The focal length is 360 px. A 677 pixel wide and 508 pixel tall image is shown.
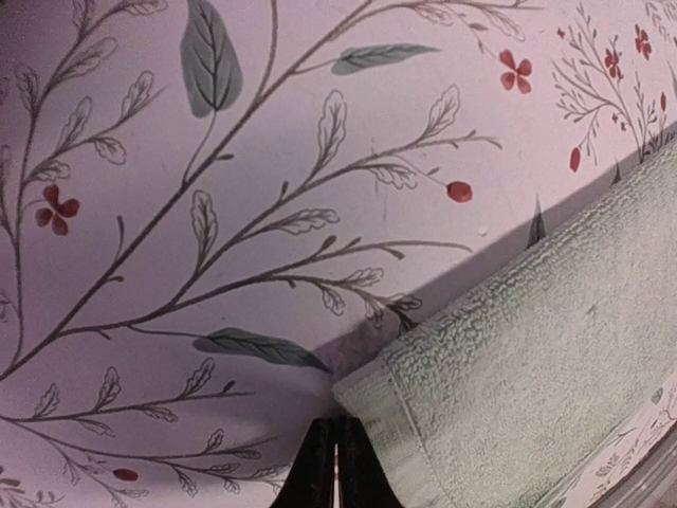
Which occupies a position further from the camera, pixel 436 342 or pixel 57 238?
pixel 436 342

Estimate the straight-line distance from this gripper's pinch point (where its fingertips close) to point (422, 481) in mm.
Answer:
44

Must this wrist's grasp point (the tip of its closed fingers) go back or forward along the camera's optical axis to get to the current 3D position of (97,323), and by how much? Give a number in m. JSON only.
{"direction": "back", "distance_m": 0.019}

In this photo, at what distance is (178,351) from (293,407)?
1.34 inches

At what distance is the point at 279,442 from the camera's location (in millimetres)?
92

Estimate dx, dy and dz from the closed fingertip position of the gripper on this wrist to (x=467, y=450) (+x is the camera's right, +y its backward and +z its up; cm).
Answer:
(4.6, -1.3, -1.8)

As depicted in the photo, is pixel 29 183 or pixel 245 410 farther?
pixel 245 410

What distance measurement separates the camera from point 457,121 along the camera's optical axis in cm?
8.7

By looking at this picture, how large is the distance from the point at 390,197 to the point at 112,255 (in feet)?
0.223

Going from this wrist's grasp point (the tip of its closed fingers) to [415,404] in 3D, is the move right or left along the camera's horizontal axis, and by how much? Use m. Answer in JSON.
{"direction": "right", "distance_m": 0.023}

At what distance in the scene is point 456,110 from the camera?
0.086 meters

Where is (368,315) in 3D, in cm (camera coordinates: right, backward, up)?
(0.9, -9.1, -1.7)

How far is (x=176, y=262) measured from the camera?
0.077 m

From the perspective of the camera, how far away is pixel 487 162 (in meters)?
0.091

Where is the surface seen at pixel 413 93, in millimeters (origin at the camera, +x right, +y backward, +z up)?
(19, -83, 39)

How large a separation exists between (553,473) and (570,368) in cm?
6.8

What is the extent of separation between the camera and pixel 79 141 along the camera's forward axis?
6.7 cm

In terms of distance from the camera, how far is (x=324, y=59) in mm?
76

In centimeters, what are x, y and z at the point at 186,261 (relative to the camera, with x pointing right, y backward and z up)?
(-3.4, -7.8, -0.3)

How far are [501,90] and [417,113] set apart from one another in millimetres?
30

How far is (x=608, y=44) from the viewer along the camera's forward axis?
9.6 cm

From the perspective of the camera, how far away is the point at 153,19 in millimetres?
65

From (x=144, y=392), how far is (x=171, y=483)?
0.114 feet

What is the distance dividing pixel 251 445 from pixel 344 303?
50 mm
